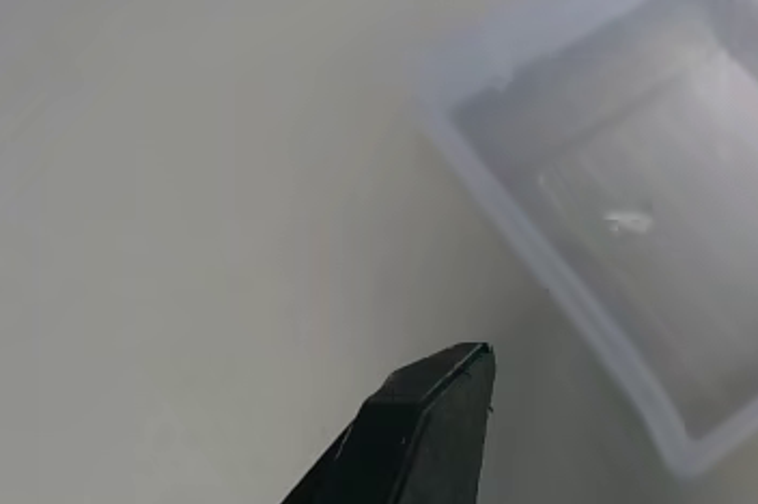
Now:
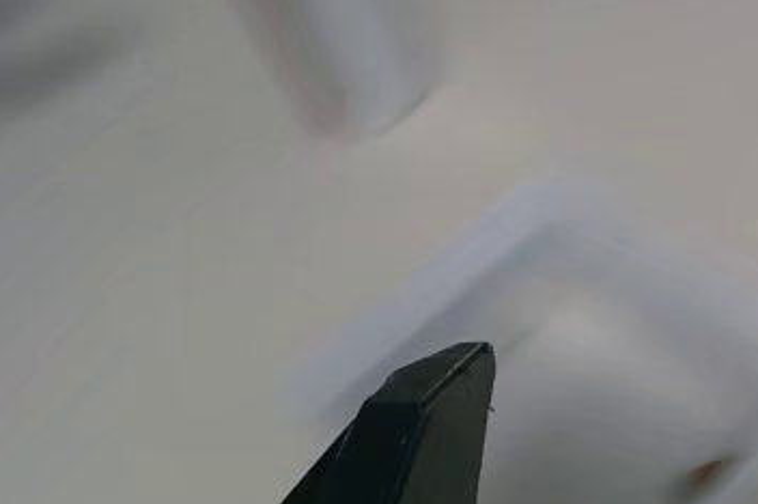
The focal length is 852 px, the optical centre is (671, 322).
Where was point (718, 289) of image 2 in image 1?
out of view
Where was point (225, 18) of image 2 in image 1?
out of view
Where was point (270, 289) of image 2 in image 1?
out of view
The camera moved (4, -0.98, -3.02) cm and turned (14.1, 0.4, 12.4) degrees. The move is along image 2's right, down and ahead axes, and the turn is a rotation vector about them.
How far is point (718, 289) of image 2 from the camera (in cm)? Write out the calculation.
Same point in image 1: out of view, so can't triangulate
Depth ~ 28.3 cm
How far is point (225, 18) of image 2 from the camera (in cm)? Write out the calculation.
Same point in image 1: out of view, so can't triangulate
Depth ~ 45.0 cm
